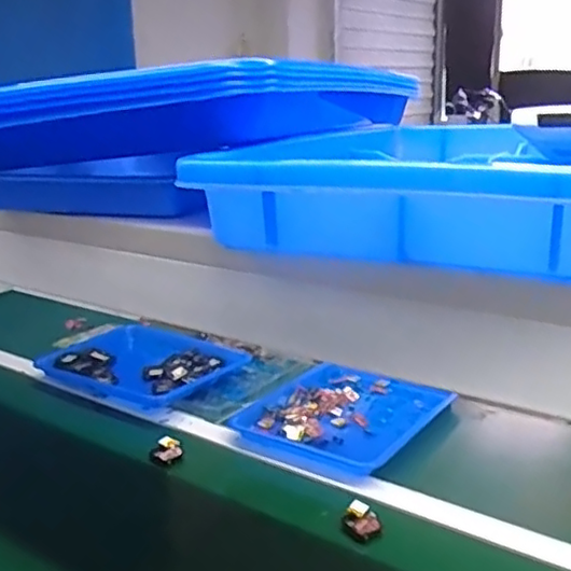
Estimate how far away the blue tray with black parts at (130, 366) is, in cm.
126.0
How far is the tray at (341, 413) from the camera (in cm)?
108.0
